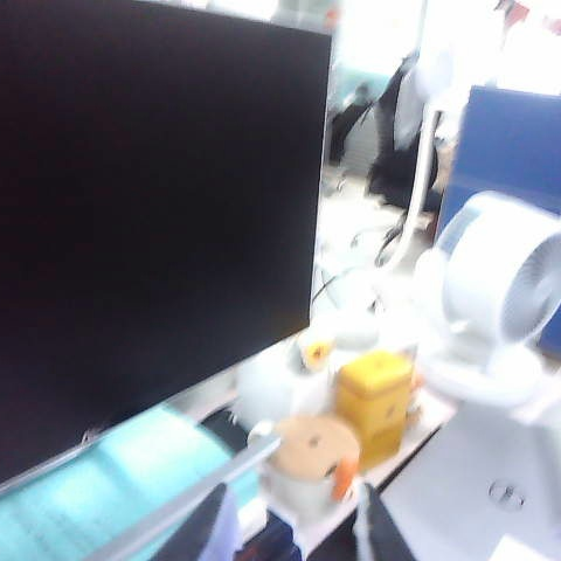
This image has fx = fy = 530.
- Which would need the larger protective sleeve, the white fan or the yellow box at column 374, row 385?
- the white fan
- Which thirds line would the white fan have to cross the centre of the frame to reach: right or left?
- left
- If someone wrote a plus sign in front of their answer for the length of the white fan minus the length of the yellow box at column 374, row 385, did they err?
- no
